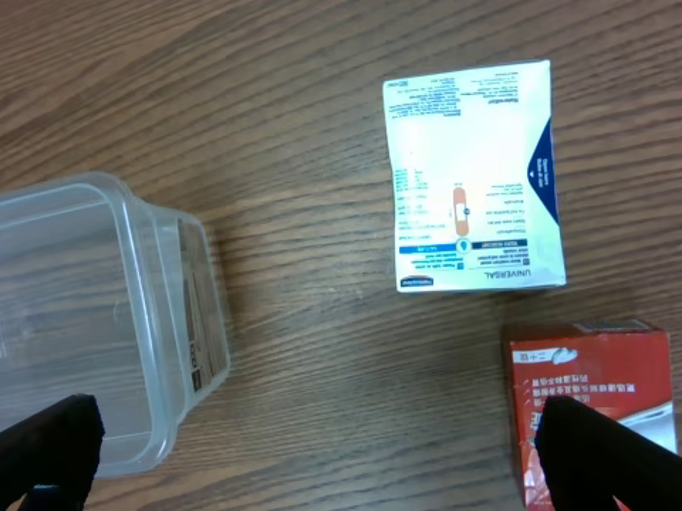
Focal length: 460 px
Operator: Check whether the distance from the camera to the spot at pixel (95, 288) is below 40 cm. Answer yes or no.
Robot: Yes.
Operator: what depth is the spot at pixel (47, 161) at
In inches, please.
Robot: It's about 12.2 in away.
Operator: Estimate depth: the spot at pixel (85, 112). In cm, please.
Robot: Close to 30.5 cm.
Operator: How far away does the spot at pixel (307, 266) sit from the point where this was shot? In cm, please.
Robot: 28.3 cm.
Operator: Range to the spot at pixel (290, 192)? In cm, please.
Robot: The spot at pixel (290, 192) sits about 28.4 cm away.
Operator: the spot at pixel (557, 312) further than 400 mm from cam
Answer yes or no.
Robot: No.
